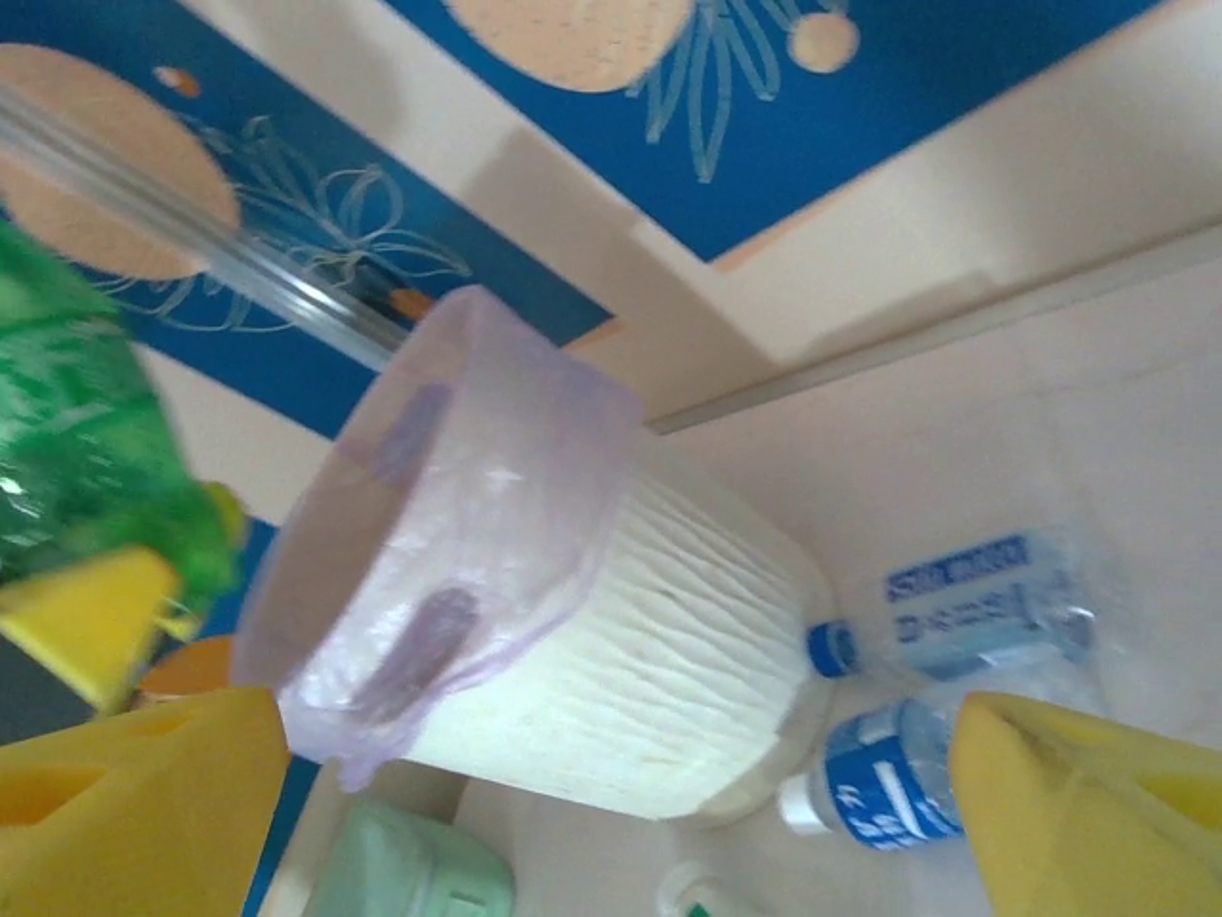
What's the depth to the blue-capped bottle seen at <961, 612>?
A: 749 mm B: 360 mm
B
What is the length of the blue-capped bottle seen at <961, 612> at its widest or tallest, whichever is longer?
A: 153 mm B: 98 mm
A
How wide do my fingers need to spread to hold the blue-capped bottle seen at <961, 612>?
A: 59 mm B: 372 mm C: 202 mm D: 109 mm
A
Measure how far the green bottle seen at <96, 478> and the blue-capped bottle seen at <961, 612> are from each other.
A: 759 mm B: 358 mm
B
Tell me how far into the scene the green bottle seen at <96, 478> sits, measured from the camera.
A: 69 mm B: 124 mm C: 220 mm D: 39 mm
C
